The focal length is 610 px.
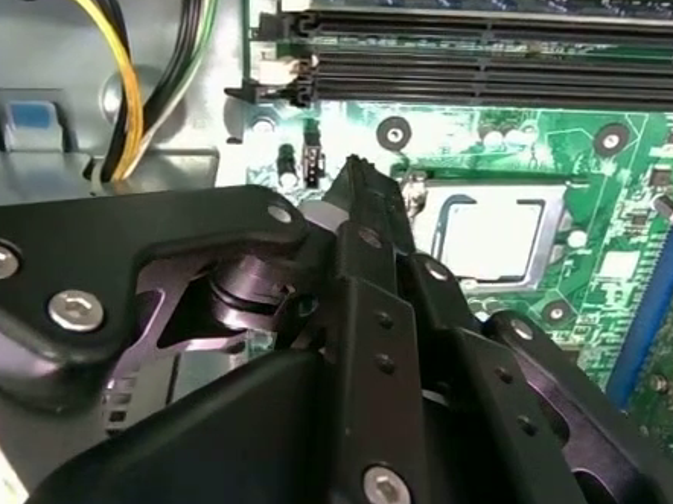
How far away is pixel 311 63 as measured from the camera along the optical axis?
6.92 inches

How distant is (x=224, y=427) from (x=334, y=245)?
58 mm

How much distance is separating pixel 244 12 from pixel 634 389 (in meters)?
0.215

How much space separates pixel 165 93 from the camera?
6.88 inches

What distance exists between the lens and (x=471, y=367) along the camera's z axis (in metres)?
0.096

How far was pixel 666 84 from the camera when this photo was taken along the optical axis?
0.192 m

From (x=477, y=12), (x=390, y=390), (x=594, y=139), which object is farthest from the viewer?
(x=594, y=139)

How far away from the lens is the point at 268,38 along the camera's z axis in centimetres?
16.1

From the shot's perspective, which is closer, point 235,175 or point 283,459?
point 283,459

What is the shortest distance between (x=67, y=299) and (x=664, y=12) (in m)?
0.164

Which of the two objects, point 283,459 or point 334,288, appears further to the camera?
point 334,288

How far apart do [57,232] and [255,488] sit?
0.043 metres

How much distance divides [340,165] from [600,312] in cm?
12.9

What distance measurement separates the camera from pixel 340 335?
8.9 cm

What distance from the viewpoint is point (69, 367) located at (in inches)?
2.62

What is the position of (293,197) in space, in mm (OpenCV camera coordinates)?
(-15, -19, 209)

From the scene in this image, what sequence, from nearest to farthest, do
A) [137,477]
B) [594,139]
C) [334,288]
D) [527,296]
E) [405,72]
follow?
[137,477]
[334,288]
[405,72]
[594,139]
[527,296]

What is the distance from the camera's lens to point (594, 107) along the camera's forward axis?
19.7cm

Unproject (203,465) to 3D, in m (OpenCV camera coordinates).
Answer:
(-0.015, 0.023, 0.066)

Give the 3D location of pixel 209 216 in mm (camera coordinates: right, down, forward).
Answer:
(-22, -6, 103)

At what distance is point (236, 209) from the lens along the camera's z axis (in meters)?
0.109

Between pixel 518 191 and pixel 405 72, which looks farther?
pixel 518 191

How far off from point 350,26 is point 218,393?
0.130 meters
